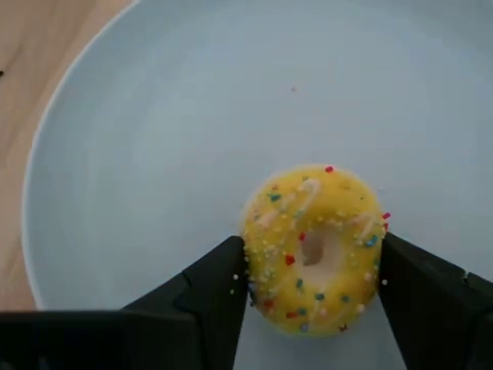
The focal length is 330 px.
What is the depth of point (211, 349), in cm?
6.4
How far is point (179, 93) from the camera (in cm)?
13.2
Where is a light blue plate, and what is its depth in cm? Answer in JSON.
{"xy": [220, 91], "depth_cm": 13.3}
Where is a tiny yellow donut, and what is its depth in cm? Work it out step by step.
Pixel: (313, 225)
Endpoints: (296, 333), (324, 165)
Apparent span = √((324 - 296)² + (333 - 165)²) = 170 px
Physical span ≈ 4.5 cm
Depth = focal length · physical span / apparent span = 330 · 4.5 / 170 = 8.7 cm
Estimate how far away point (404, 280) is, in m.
0.084
